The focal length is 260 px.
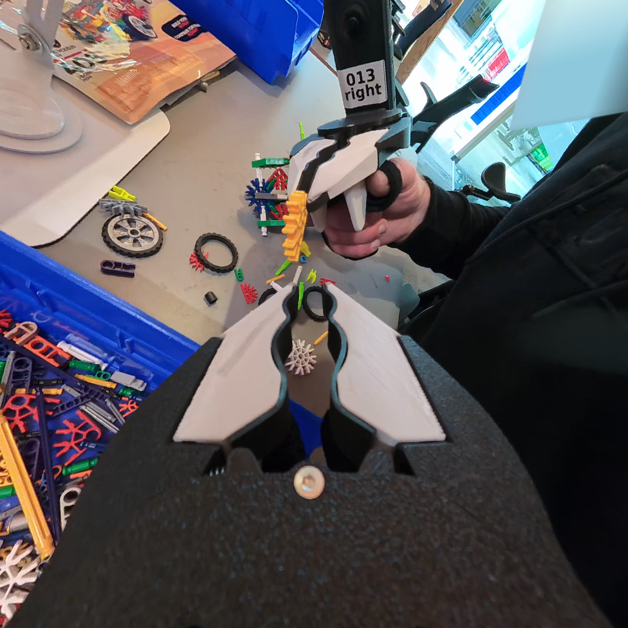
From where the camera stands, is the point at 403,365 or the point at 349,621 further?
the point at 403,365

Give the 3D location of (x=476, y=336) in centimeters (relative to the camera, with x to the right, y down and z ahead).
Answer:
(15.6, 2.1, 25.3)

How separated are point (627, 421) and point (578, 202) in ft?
0.538

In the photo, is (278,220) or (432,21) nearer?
(278,220)

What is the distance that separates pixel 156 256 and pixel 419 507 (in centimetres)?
27.4

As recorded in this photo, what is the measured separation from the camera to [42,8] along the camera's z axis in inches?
8.66

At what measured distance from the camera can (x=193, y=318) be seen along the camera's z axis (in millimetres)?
244

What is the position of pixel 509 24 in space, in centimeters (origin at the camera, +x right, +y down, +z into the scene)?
(317.5, -470.6, 428.1)

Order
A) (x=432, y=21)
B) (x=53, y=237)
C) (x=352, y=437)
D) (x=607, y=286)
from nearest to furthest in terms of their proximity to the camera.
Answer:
(x=352, y=437), (x=607, y=286), (x=53, y=237), (x=432, y=21)

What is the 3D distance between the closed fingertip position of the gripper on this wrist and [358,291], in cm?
22.8

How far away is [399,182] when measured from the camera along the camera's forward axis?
0.659 feet

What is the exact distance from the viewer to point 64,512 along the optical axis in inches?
6.03

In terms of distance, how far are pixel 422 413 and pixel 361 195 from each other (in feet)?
0.564

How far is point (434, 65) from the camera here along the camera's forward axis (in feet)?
14.020

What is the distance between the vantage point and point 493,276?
0.847 feet

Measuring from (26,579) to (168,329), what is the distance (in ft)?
0.488

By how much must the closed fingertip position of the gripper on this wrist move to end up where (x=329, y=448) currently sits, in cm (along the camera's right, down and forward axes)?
(1.5, 14.3, 9.9)

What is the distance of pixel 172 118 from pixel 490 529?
431 mm

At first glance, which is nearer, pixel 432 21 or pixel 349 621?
pixel 349 621

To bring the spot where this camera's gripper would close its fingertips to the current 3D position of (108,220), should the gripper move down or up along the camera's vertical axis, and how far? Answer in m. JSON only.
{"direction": "up", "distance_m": 0.067}

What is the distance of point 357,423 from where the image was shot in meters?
0.067

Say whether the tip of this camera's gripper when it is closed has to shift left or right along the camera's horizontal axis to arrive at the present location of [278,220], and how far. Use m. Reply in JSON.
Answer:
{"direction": "left", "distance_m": 0.041}

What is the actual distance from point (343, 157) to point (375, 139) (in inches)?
1.36

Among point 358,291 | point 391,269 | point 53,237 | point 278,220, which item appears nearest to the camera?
point 53,237

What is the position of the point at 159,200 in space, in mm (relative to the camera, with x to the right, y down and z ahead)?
(-158, -115, 268)

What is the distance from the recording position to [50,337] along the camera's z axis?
186mm

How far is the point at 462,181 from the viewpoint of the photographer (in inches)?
139.74
